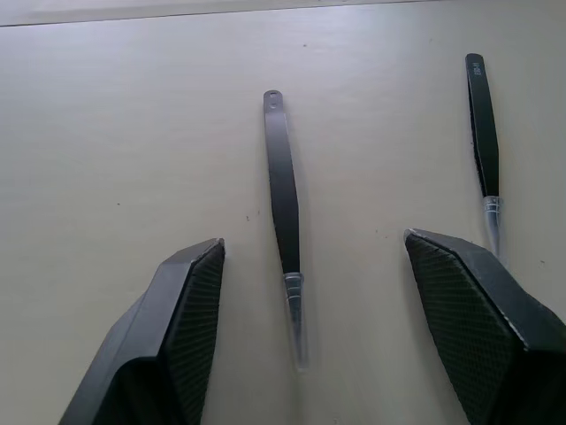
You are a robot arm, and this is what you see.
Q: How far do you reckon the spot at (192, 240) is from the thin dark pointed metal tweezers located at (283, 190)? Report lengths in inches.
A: 1.3 inches
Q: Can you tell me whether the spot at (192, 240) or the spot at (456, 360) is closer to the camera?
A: the spot at (456, 360)
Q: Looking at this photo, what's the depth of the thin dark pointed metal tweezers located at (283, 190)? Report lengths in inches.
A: 4.3 inches
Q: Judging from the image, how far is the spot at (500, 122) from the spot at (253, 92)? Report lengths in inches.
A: 3.7 inches
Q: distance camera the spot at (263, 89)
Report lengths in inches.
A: 5.4 inches
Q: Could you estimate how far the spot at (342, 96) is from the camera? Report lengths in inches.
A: 5.3 inches
